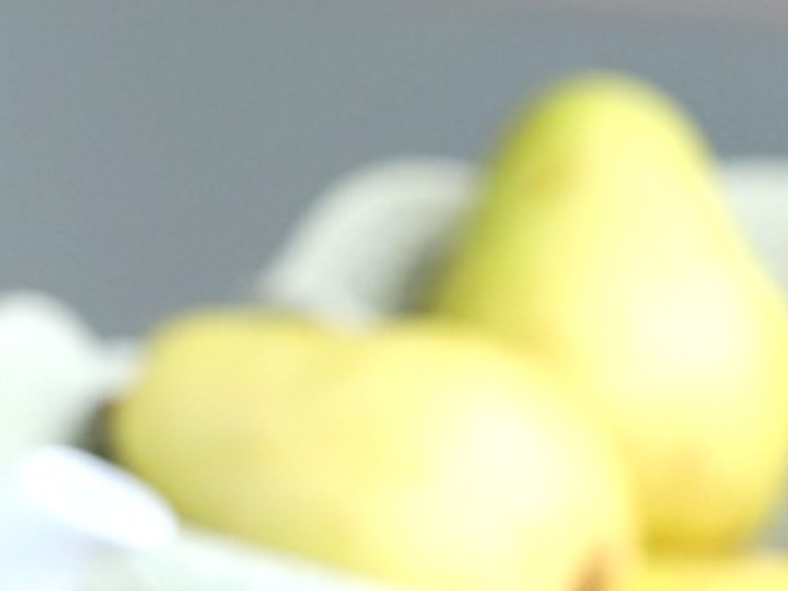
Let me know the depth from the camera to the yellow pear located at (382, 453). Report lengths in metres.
Approx. 0.661 metres.
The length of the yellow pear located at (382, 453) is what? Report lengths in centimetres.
Approx. 8.8 centimetres.
